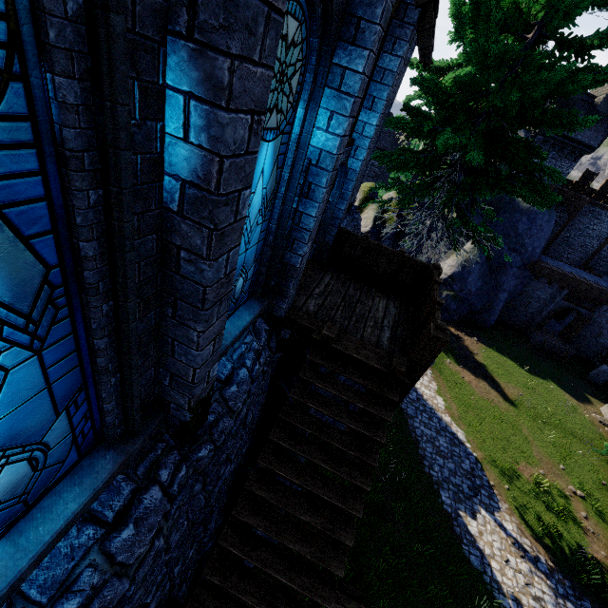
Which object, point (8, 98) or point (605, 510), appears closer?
point (8, 98)

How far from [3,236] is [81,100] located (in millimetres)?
697

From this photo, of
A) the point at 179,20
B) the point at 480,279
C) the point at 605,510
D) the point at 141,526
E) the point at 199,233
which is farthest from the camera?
the point at 480,279

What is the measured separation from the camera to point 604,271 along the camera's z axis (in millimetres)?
28891

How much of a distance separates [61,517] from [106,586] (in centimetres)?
106

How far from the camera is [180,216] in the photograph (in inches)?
83.5

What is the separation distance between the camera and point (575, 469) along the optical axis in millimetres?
16172

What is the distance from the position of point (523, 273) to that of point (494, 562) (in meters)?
21.0

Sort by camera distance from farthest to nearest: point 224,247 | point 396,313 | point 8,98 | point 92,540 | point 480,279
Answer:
point 480,279 > point 396,313 > point 92,540 > point 224,247 > point 8,98

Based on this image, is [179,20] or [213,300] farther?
[213,300]

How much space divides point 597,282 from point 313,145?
3074 cm

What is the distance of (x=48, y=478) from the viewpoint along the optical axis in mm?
2369

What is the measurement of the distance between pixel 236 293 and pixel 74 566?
3241 millimetres

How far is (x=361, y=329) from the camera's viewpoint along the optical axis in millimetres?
6680

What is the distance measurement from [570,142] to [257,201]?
30730mm

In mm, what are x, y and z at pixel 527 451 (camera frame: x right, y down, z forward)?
(11924, 7874, 16203)

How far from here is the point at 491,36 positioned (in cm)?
711

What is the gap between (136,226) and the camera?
1.98 meters

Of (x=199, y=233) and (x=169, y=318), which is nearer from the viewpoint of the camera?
(x=199, y=233)

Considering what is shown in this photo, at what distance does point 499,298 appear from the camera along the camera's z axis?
25.0 m

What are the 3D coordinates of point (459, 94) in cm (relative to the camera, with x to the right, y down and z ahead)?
(443, -597, 866)

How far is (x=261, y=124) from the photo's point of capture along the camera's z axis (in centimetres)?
203

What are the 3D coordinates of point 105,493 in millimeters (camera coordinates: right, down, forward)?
(-2037, 1949, 3127)
